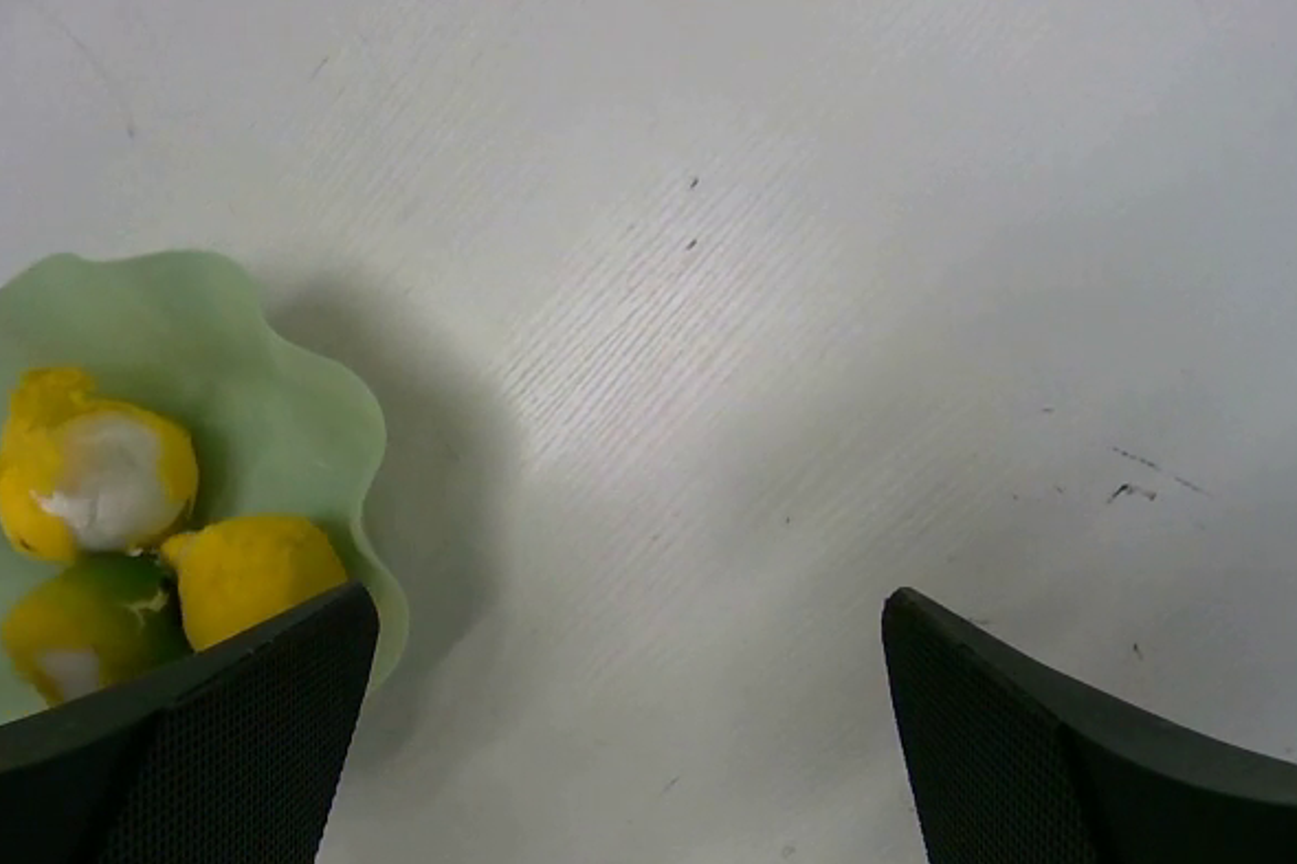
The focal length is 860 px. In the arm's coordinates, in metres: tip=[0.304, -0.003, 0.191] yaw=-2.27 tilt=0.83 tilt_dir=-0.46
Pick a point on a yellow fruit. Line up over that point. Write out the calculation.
Yellow fruit: pixel (245, 570)
Where the gripper would land: (768, 517)
Gap right in the picture ≈ -0.185 m
Gap up in the picture ≈ -0.021 m
Picture right, in the arm's axes = (cos(yaw), sin(yaw)) = (cos(-2.27), sin(-2.27)) = (-0.644, -0.765)
Picture up, in the arm's axes = (-sin(yaw), cos(yaw)) = (0.765, -0.644)
Move = gap right × picture right + gap up × picture up = -0.185 × (-0.644, -0.765) + (-0.021) × (0.765, -0.644) = (0.103, 0.155) m
Goal = tip + move = (0.304, -0.003) + (0.103, 0.155) = (0.407, 0.152) m
Distance to move = √(0.103² + 0.155²) = 0.186 m
Already lined up (within 0.02 m)? 0.186 ≥ 0.02, so no
